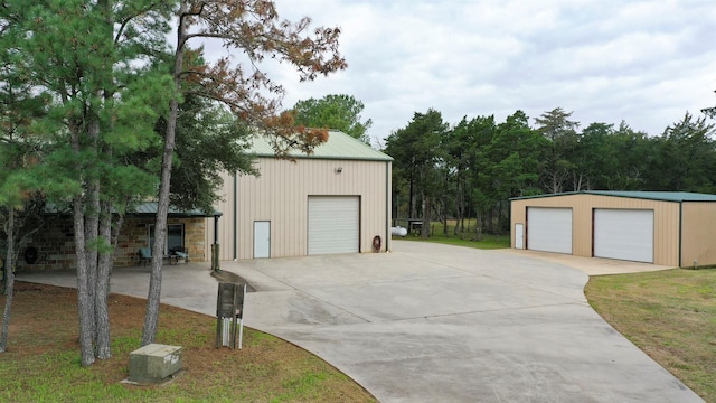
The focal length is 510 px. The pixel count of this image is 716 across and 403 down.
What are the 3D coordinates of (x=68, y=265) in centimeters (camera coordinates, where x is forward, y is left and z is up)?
(1712, 974, -217)

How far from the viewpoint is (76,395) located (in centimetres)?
590

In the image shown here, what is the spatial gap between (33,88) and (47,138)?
0.97 metres

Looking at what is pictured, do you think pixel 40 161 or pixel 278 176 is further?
pixel 278 176

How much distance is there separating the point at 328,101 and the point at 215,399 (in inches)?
2056

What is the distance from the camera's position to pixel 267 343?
27.2 feet

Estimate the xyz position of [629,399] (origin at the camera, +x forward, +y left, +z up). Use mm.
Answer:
(6188, -3303, -2404)

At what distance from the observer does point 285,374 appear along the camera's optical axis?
22.1 feet

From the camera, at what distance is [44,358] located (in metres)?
7.30

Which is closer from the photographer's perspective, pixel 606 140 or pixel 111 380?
pixel 111 380

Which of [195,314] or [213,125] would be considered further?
[213,125]

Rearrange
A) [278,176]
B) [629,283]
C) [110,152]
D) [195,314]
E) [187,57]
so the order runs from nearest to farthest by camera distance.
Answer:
1. [110,152]
2. [187,57]
3. [195,314]
4. [629,283]
5. [278,176]

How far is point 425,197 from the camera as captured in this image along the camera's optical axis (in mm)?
38094

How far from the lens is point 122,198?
24.2 ft

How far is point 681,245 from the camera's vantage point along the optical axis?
19.5m

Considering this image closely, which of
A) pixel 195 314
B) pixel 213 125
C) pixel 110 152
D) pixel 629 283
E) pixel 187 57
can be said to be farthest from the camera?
pixel 629 283

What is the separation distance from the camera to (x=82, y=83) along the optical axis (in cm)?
664

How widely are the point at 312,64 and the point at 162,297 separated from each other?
7.45 m

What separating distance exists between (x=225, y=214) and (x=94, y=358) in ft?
41.8

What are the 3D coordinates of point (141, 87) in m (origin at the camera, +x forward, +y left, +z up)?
(6.53, 2.78, 1.46)

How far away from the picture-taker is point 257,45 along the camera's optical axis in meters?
7.86

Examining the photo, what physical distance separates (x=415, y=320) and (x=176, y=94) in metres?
6.36

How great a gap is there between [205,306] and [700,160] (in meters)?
44.9
